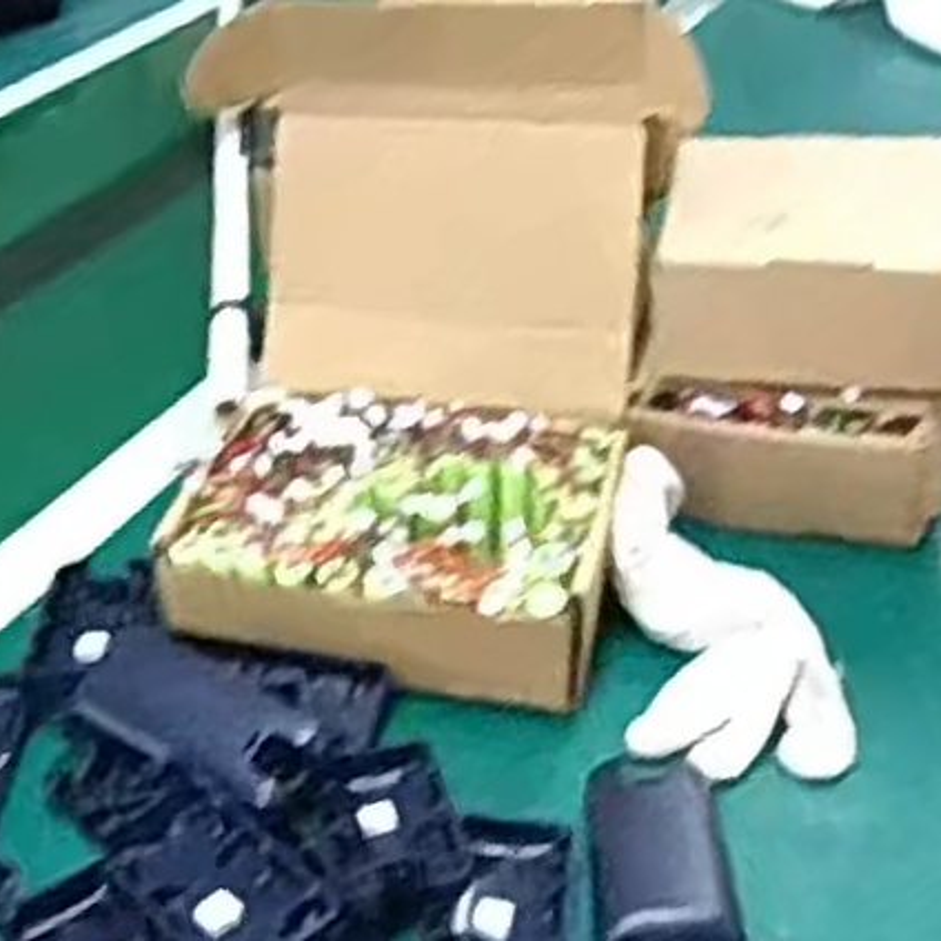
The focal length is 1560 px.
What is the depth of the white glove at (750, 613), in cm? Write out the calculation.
Opposite edges: (653, 446), (653, 757)
Real size ≈ 11.5 cm
Apparent size = 757 − 446 = 311 px
Distance = focal length × real size / apparent size = 1560 × 11.5 / 311 = 57.7 cm
